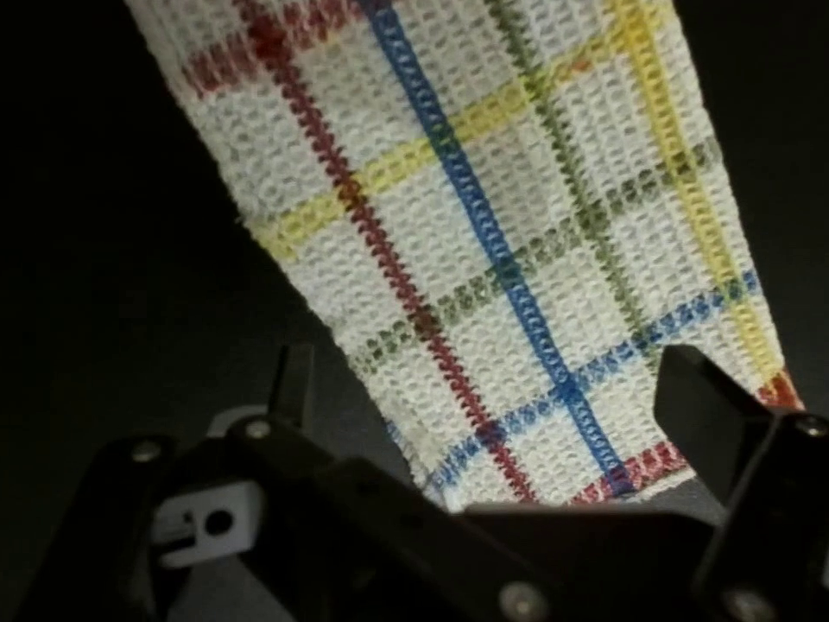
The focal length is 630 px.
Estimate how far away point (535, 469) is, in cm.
20.6
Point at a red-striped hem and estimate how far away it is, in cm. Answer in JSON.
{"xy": [269, 37], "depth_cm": 15.8}
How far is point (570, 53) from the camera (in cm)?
17.1
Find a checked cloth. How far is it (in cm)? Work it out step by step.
Position in the image: (461, 143)
Opposite edges: (289, 279), (717, 144)
Size in pixels = √((717 - 289)² + (279 - 144)²) = 449 px
Actual size ≈ 12.6 cm
Depth = focal length × actual size / size in pixels = 630 × 12.6 / 449 = 17.7 cm
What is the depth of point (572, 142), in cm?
17.8
